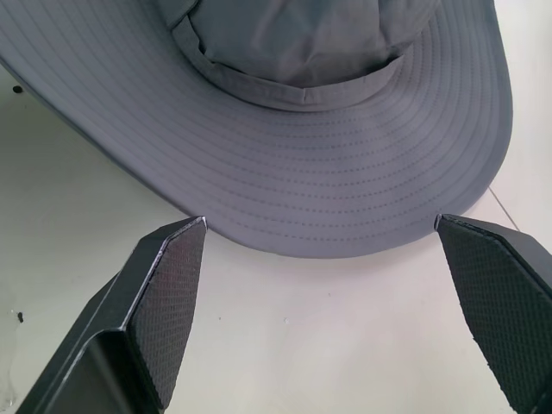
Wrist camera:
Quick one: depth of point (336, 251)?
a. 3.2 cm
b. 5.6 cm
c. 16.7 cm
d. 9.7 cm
c.

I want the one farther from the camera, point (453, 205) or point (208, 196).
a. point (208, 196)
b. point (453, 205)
b.

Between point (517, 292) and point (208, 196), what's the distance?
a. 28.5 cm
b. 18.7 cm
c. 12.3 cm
c.

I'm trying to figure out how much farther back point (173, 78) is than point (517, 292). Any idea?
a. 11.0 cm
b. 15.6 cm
a.

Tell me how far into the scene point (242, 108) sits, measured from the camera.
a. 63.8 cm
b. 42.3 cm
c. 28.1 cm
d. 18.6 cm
d.

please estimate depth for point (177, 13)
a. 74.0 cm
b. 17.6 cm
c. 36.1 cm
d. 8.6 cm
b.

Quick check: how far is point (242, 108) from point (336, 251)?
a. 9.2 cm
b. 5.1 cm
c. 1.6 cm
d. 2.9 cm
a.

